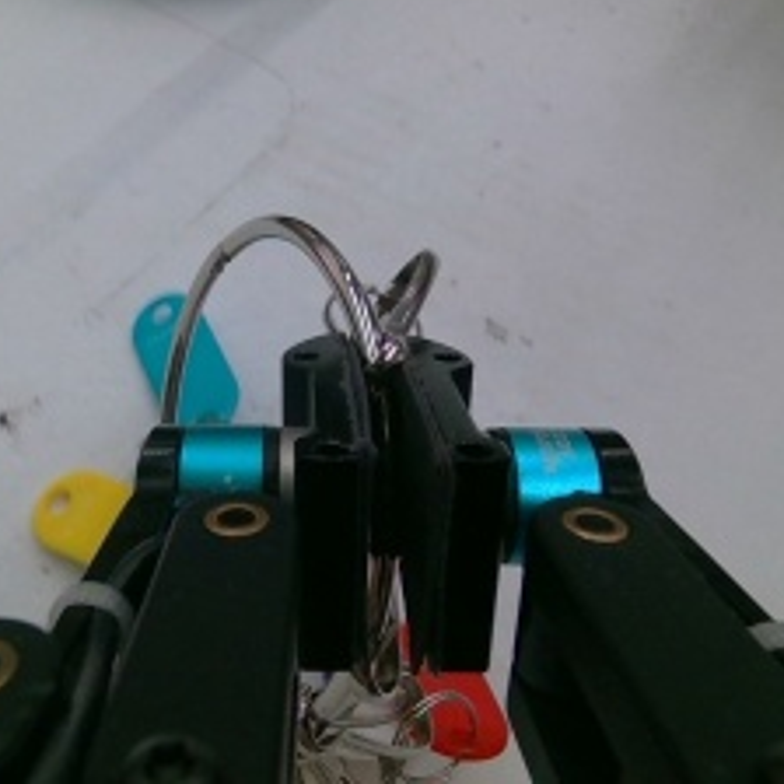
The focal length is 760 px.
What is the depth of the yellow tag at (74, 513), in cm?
18.4
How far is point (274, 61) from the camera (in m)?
0.292
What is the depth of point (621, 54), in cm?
31.3
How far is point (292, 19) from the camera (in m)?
0.306
